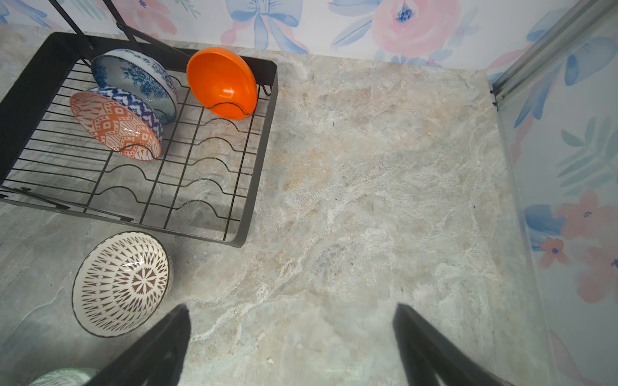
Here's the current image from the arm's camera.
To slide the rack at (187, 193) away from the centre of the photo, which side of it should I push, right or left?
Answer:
right
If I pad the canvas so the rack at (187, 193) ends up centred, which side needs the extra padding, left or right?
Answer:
left
